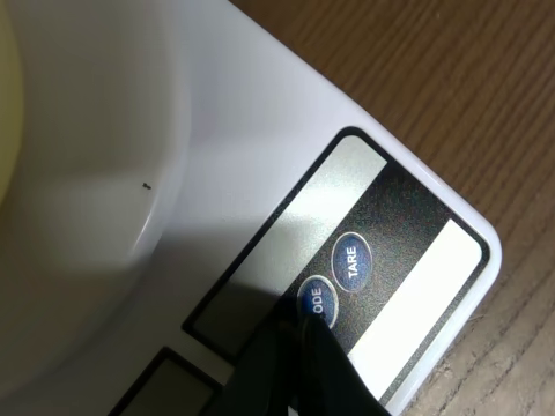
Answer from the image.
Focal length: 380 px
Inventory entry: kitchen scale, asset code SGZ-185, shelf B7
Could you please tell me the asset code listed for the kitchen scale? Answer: The asset code listed for the kitchen scale is SGZ-185.
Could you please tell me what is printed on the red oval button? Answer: The oval buttons are blue, not red.
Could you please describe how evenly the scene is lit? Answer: The lighting is uneven, with soft shadows falling across parts of the white surface.
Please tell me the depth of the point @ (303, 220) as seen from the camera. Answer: 9.6 cm
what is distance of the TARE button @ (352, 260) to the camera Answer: 9.8 cm
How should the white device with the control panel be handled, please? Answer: Please keep it level and avoid pressing its buttons by accident when moving it.
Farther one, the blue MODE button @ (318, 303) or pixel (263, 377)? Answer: The blue MODE button @ (318, 303)
